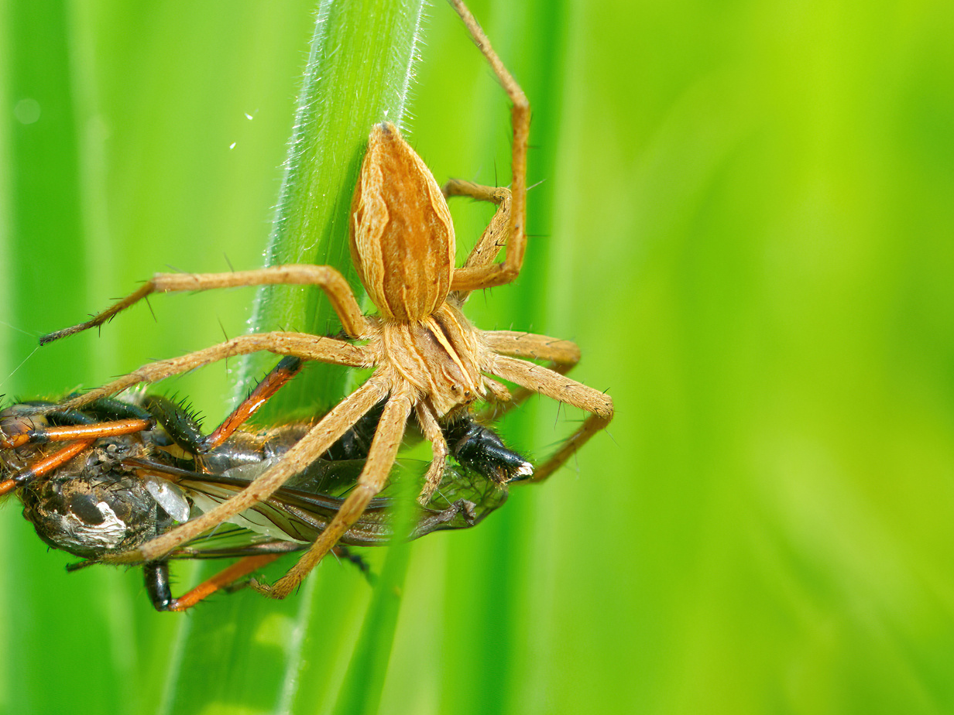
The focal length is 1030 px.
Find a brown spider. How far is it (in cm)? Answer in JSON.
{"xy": [398, 331], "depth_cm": 4.3}
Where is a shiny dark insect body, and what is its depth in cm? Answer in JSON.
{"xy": [196, 480], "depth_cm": 3.8}
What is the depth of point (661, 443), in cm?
4.9
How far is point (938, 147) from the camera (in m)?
0.054
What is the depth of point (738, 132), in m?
0.053
